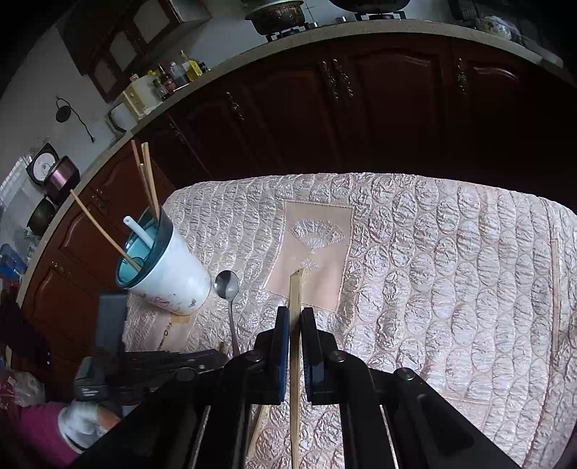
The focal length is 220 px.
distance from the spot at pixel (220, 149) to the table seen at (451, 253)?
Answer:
Best guess: 107.6 centimetres.
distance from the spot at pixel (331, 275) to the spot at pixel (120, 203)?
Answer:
Best guess: 133.3 centimetres.
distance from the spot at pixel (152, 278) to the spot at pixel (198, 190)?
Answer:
Best guess: 24.6 centimetres.
